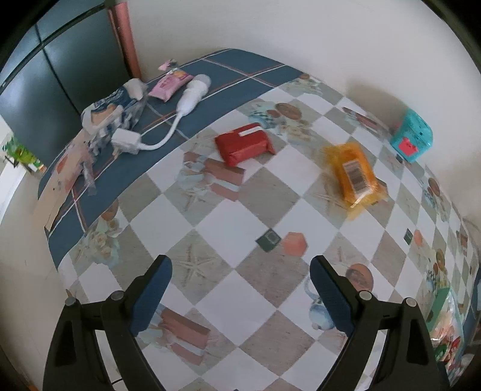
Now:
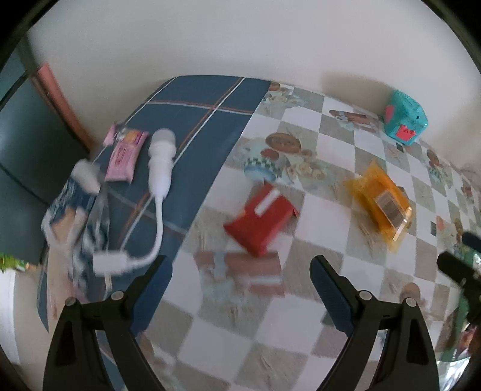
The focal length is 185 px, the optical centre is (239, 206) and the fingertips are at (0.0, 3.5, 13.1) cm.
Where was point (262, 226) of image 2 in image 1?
[239, 143]
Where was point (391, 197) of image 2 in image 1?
[358, 166]
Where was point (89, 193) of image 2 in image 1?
[132, 98]
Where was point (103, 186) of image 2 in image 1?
[144, 98]
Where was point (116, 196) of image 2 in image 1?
[150, 108]
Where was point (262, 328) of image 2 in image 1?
[206, 220]
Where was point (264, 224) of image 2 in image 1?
[241, 142]
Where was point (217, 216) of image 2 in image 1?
[214, 135]
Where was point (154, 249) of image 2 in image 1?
[160, 142]
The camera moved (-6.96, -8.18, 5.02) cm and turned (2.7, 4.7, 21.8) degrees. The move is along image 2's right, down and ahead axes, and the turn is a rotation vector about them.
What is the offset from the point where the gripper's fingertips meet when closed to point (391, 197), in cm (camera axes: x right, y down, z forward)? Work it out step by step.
Match in image 1: (358, 166)
Lens distortion: too large to triangulate
Depth by eye ≈ 16.2 cm
Right of the camera ≈ 17.8 cm
Down from the camera ≈ -1.1 cm
Offset = (right, down, depth) - fingertips = (17.8, -1.1, 16.2) - (0.0, 3.5, 13.1) = (17.8, -4.6, 3.1) cm
Would the fingertips close on that exact spot? no
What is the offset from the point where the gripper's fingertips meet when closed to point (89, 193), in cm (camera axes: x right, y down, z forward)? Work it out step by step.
Match in image 1: (132, 98)
Lens distortion: too large to triangulate
Depth by eye ≈ 20.4 cm
Right of the camera ≈ -22.0 cm
Down from the camera ≈ -2.0 cm
Offset = (right, down, depth) - fingertips = (-22.0, -2.0, 20.4) - (0.0, 3.5, 13.1) = (-22.0, -5.5, 7.3) cm
Would the fingertips close on that exact spot? no
